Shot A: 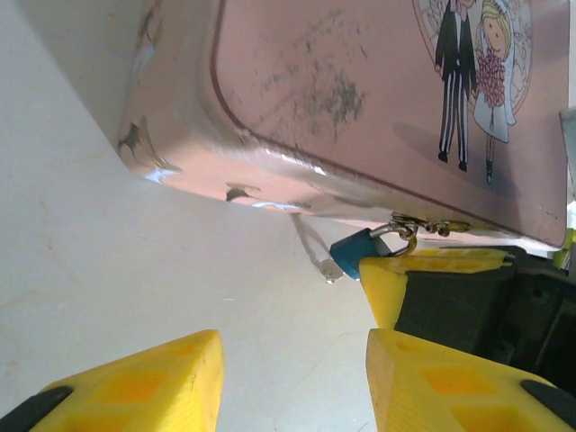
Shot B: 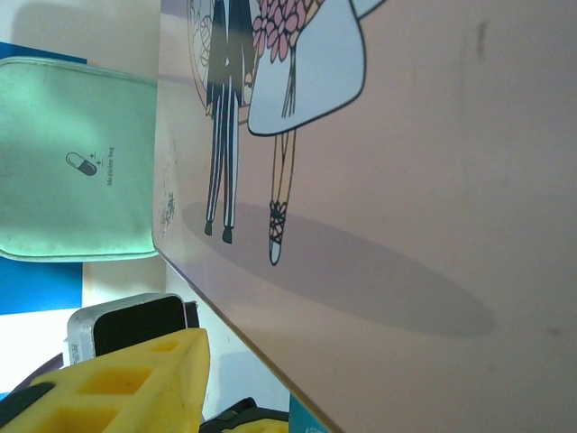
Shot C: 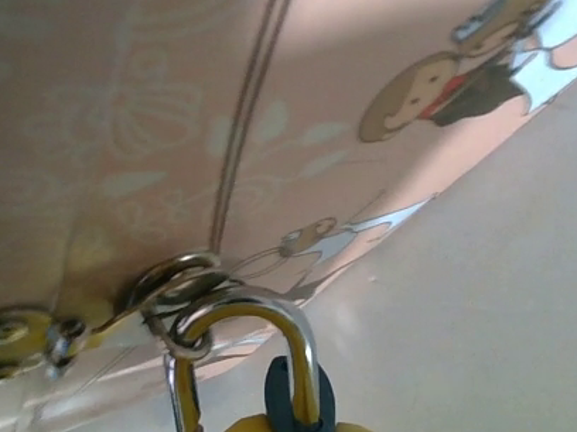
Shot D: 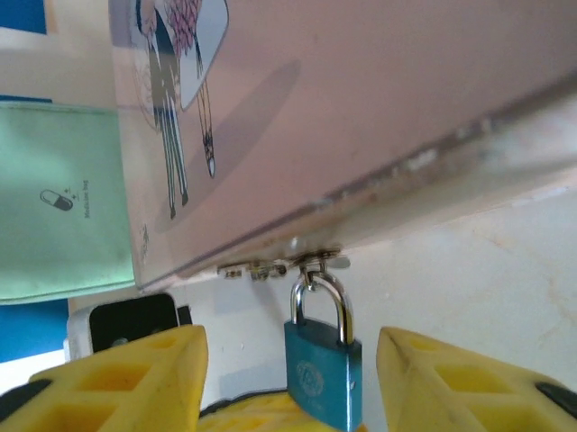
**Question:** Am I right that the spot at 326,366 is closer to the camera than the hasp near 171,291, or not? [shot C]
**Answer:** Nope.

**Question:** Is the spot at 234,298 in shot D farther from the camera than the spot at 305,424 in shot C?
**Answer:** Yep.

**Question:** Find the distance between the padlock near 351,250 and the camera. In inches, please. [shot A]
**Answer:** Roughly 7.3 inches.

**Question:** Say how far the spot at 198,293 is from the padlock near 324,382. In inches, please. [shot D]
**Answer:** Roughly 12.1 inches.

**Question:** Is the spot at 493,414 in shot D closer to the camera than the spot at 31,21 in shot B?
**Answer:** Yep.

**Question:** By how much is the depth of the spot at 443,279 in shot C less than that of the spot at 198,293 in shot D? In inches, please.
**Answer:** 11.1 inches.

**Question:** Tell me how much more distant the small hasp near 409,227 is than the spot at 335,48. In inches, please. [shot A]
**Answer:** Roughly 2.2 inches.

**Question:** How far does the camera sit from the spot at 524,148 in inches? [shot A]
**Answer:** Roughly 7.5 inches.

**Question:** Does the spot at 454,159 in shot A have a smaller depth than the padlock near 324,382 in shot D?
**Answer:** Nope.

